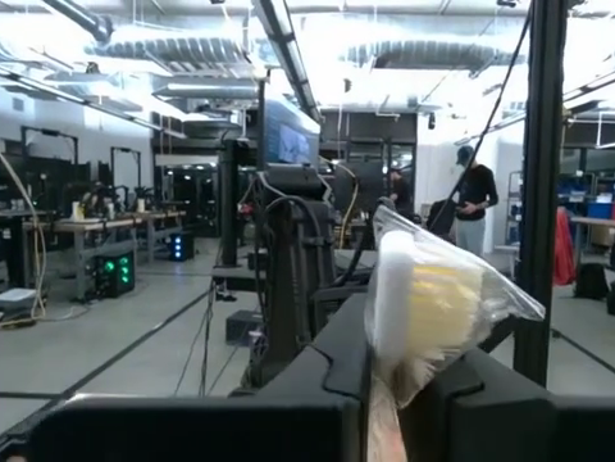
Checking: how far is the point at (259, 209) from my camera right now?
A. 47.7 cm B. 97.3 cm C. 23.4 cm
A. 47.7 cm
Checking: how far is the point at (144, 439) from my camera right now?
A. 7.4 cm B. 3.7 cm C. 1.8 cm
B. 3.7 cm
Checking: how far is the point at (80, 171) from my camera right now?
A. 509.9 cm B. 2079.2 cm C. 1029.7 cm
A. 509.9 cm
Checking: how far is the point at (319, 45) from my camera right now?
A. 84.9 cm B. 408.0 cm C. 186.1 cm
B. 408.0 cm
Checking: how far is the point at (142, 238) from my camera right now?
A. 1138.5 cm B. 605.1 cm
B. 605.1 cm
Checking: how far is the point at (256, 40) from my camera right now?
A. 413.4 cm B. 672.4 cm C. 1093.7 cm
A. 413.4 cm
